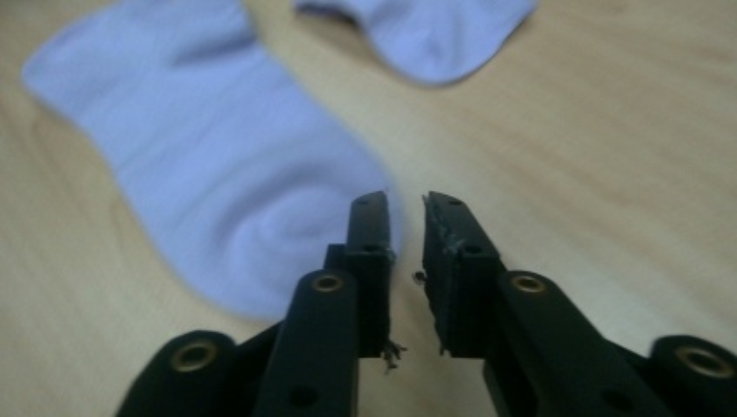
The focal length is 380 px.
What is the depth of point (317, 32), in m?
0.175
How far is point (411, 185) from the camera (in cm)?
14.3
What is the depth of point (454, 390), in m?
0.115
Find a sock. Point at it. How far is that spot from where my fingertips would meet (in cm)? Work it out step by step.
Where the fingertips would meet: pixel (397, 230), depth ≈ 11.2 cm
Sock: pixel (242, 169), depth ≈ 14.5 cm
Ahead = object depth − fingertip depth = 14.5 − 11.2 = 3.3 cm
Right of the fingertips ≈ -5.7 cm
Down from the fingertips ≈ -2.1 cm
Distance = √(ahead² + right² + down²) = √(3.3² + (-5.7)² + (-2.1)²) = 6.9 cm
